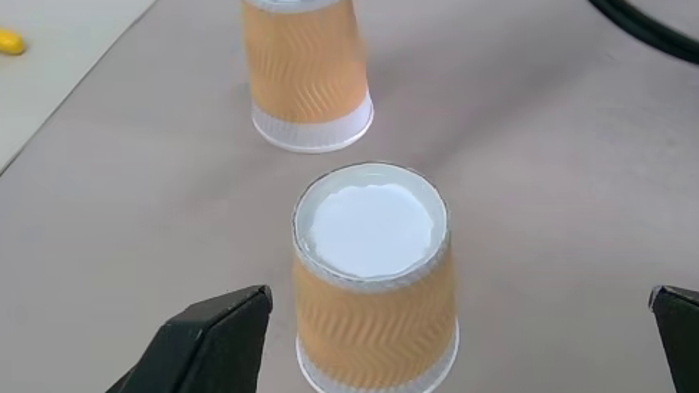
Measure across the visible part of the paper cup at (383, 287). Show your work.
Physical span ≈ 5.6 cm
Edge pixels: (295, 291), (453, 284)
Span in the image = sqrt((453 - 295)^2 + (291 - 284)^2) = 158 px
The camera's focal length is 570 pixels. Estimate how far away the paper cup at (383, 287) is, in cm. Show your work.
Depth = focal length * physical span / span in the image = 570 * 5.6 / 158 = 20.2 cm
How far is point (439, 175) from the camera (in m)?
0.311
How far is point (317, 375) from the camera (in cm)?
23.7
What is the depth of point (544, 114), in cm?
34.3
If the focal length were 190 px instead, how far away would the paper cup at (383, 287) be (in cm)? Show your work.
Depth = focal length * physical span / span in the image = 190 * 5.6 / 158 = 6.7 cm
